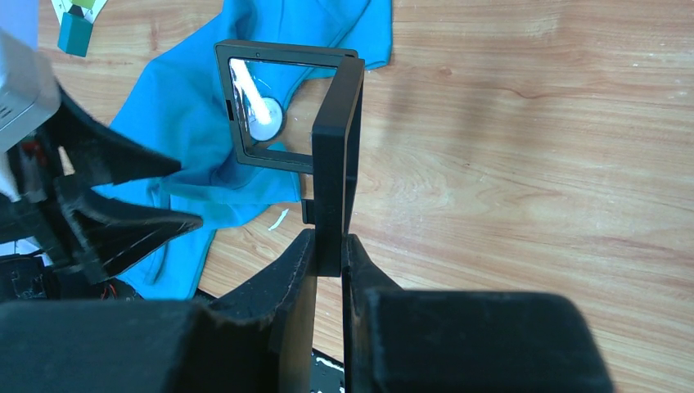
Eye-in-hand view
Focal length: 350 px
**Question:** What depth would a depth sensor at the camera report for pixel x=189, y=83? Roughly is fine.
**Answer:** 36 centimetres.

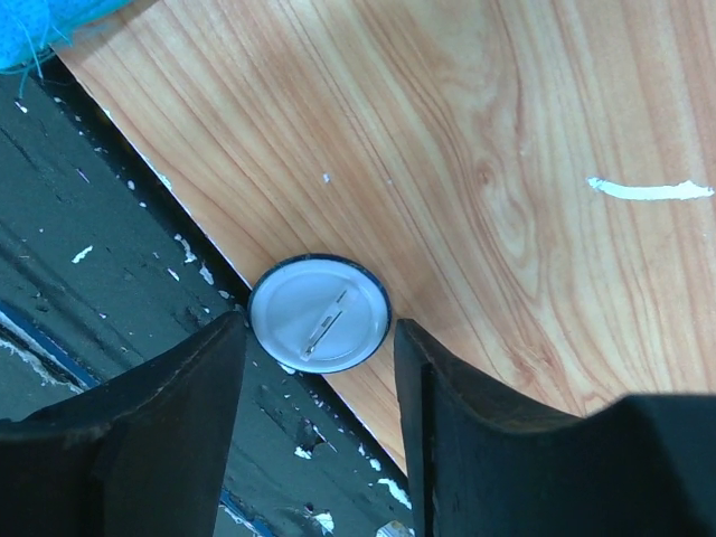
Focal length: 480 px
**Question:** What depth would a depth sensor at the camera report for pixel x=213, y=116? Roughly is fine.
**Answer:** 12 centimetres.

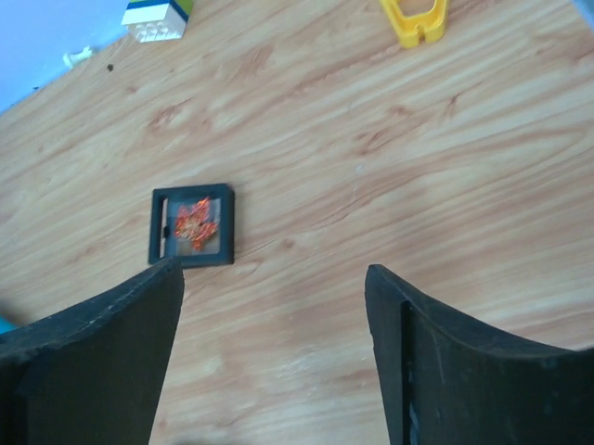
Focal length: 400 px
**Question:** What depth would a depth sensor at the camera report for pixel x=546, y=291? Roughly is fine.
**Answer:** 25 centimetres.

